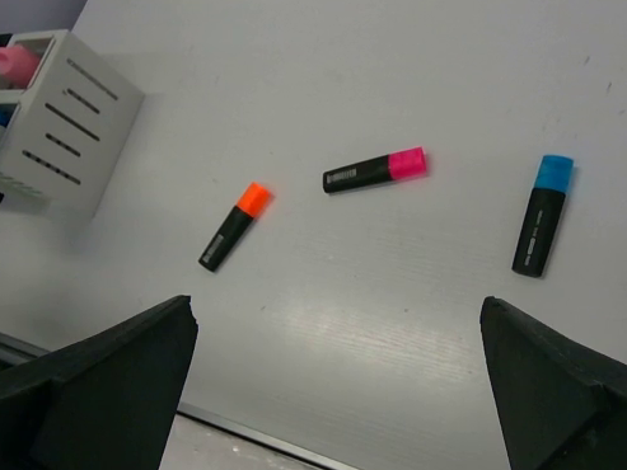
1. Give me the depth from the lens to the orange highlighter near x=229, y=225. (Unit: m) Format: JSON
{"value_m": 0.538}
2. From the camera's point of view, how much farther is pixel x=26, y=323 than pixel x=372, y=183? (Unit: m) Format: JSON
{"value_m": 0.163}
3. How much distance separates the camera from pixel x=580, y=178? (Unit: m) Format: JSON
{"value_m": 0.402}
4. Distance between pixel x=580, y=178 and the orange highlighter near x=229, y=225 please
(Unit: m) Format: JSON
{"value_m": 0.343}
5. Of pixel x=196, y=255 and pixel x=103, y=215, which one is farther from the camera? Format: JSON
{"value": "pixel x=103, y=215"}
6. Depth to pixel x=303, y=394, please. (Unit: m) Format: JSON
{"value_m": 0.444}
